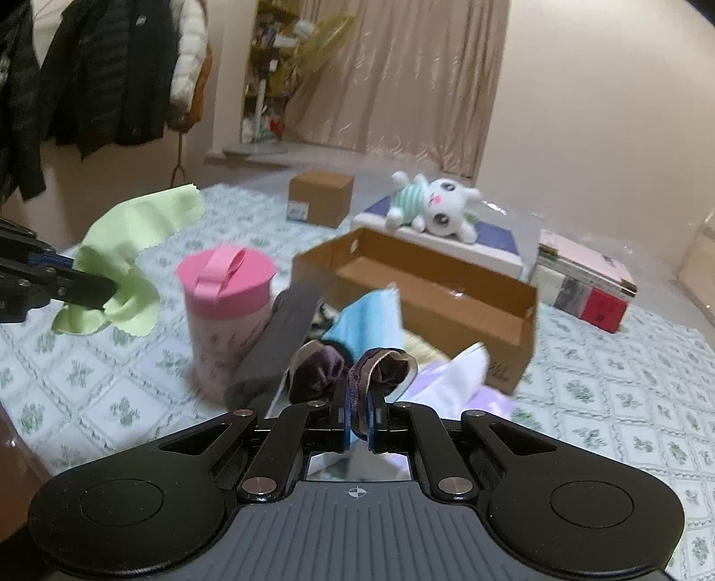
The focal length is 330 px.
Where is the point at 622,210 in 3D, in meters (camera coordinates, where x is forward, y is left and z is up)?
(1.135, -1.233, 0.460)

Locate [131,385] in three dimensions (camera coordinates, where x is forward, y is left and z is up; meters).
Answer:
(0.302, 0.248, -0.083)

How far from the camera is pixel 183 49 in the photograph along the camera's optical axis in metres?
0.823

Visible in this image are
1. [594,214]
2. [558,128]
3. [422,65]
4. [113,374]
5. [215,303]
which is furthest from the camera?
[422,65]

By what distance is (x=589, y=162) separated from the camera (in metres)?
1.109

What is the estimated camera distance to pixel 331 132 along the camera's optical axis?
2.140 m

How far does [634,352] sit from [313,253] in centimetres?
63.9

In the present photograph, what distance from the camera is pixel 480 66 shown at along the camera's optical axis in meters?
1.556

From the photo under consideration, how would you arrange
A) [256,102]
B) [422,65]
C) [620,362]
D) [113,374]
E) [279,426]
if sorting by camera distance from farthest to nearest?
1. [422,65]
2. [256,102]
3. [620,362]
4. [113,374]
5. [279,426]

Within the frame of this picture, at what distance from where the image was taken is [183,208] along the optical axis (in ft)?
0.549

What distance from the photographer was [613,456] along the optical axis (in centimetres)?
29.0

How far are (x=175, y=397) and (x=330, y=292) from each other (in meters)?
0.235

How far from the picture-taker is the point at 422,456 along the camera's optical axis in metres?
0.068

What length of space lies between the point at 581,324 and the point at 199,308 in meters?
0.640

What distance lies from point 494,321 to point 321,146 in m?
2.037

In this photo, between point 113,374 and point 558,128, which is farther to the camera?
point 558,128

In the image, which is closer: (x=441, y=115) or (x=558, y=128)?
(x=558, y=128)

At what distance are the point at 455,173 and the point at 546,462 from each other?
7.164ft

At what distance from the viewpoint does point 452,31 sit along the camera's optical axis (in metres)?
1.528

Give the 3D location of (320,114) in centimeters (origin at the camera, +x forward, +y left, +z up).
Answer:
(208.5, 25.4, 138.9)

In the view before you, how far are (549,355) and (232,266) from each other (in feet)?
1.501

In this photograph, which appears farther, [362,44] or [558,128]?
[362,44]

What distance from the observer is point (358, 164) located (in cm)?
166.9
